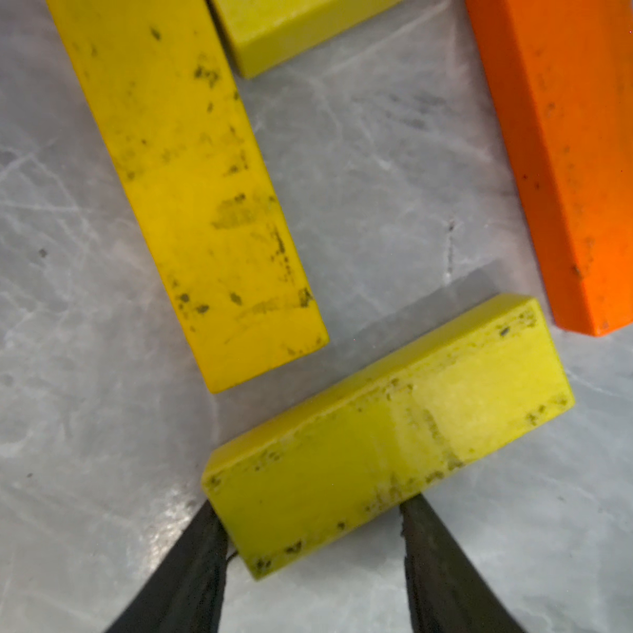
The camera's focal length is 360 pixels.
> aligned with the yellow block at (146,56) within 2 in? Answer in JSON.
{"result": false}
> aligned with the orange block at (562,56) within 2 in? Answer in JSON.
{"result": false}
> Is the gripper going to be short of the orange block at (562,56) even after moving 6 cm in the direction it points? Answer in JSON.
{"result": false}
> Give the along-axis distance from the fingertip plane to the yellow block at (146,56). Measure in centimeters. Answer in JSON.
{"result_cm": 2.4}
